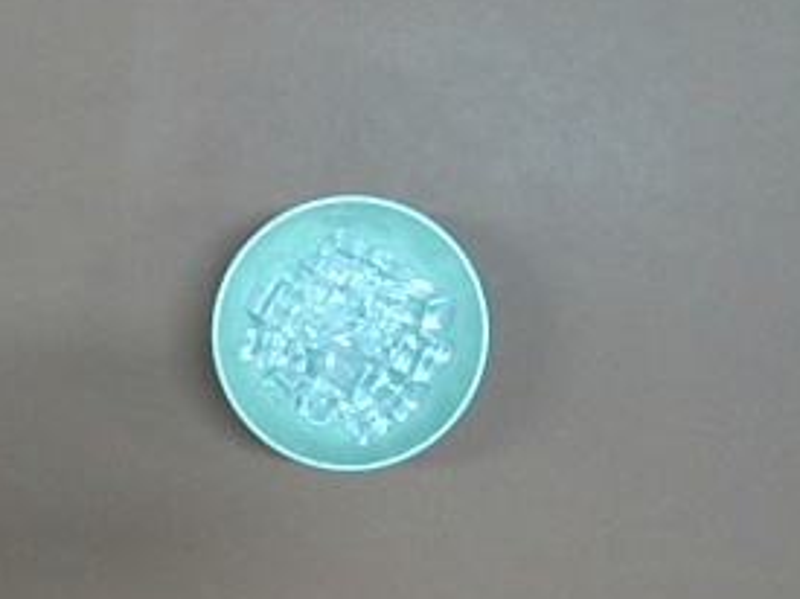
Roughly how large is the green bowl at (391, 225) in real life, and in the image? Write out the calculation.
Physical size ≈ 13.8 cm
Edge pixels: (213, 332), (487, 332)
Size in the image = 487 - 213 = 274 px
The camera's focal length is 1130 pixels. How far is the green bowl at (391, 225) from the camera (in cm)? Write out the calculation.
Depth = focal length × physical size / size in the image = 1130 × 13.8 / 274 = 56.9 cm
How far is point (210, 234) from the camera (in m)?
0.599
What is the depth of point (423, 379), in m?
0.584
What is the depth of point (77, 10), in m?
0.580
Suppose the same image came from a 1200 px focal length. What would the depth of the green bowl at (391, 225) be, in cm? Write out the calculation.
Depth = focal length × physical size / size in the image = 1200 × 13.8 / 274 = 60.4 cm
